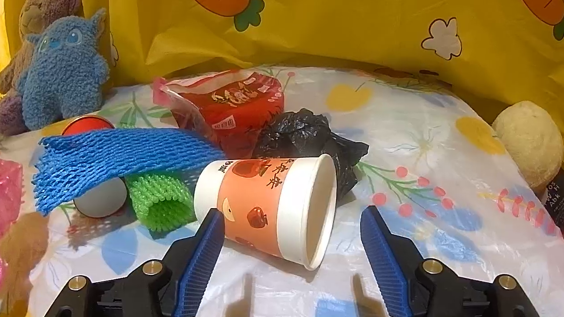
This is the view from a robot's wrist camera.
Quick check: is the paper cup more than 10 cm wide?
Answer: No.
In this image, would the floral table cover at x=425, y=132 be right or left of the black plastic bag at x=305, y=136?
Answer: Right.
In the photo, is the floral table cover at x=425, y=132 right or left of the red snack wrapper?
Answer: Right.
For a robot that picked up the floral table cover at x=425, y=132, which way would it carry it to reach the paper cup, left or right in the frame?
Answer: Left.
